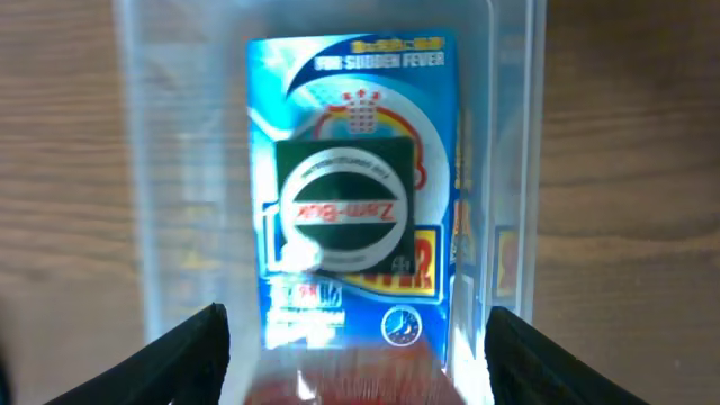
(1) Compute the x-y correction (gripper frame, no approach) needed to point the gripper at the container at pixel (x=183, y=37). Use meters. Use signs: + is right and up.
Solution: (-0.105, 0.070)
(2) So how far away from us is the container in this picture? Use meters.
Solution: 0.218
